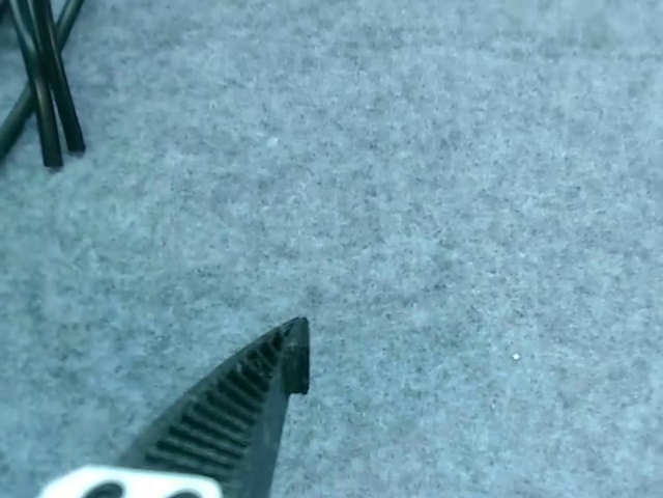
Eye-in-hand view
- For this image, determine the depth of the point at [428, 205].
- I'd say 16.2 centimeters.
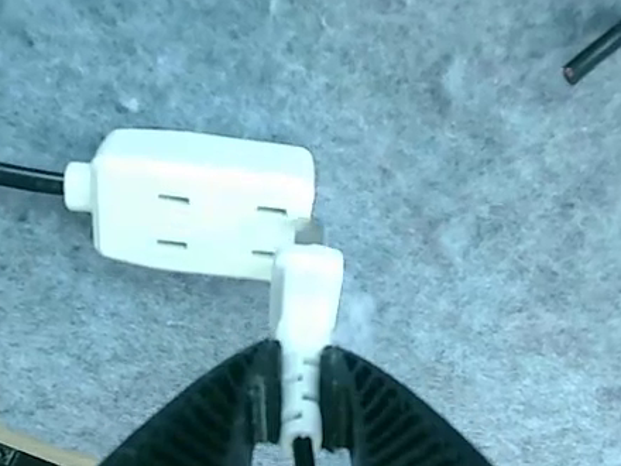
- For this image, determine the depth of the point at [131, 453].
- I'd say 9.4 centimeters.
